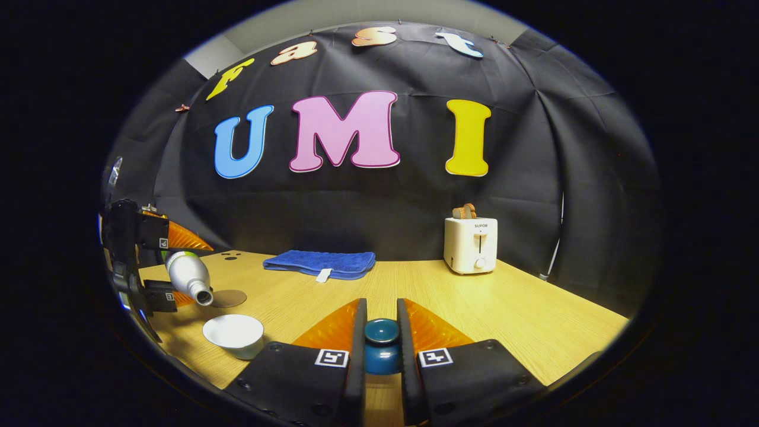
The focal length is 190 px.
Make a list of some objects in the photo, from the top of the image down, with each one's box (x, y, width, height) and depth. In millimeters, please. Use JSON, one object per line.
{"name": "pink letter M", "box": [289, 91, 111, 82], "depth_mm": 559}
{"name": "yellow letter I", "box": [445, 100, 46, 77], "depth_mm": 569}
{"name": "blue letter U", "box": [215, 105, 59, 74], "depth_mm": 573}
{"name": "white toaster", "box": [444, 218, 54, 56], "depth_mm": 456}
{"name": "blue towel", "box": [263, 250, 112, 30], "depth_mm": 561}

